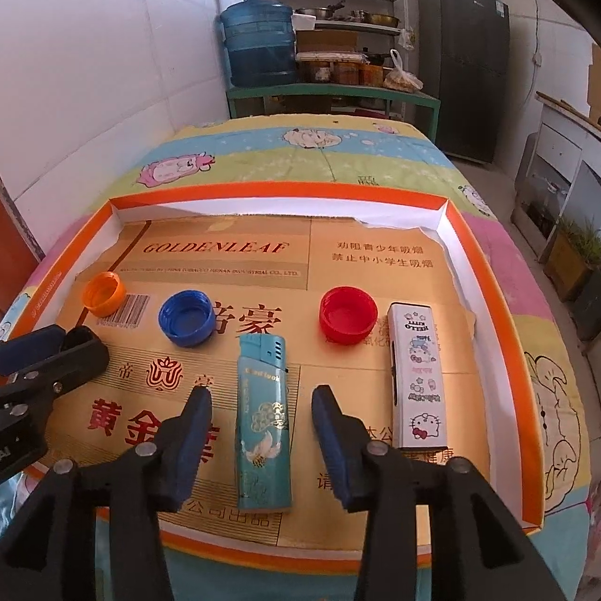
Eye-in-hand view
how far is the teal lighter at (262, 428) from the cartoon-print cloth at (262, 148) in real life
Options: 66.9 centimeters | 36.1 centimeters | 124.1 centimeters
36.1 centimeters
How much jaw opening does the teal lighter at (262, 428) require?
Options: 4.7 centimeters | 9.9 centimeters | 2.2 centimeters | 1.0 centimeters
2.2 centimeters
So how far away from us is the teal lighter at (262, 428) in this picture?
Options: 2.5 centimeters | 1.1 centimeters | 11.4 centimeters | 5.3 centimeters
11.4 centimeters
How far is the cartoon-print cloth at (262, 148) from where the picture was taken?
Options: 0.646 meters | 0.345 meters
0.345 meters
